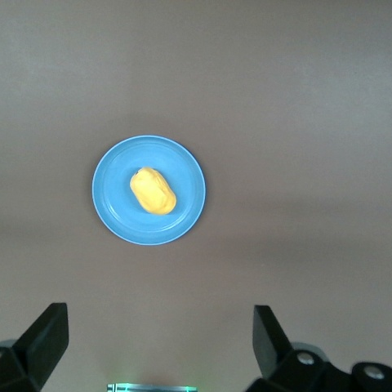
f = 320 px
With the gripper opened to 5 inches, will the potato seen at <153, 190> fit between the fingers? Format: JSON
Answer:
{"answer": true}
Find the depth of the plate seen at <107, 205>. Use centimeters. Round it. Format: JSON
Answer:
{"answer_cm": 57}
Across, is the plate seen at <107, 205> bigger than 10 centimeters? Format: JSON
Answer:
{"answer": true}
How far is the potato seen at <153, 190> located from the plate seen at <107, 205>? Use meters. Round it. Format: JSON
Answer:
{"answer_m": 0.10}
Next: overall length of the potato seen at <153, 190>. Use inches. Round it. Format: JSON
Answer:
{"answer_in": 3}
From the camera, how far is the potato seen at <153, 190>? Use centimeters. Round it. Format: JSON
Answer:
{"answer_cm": 53}
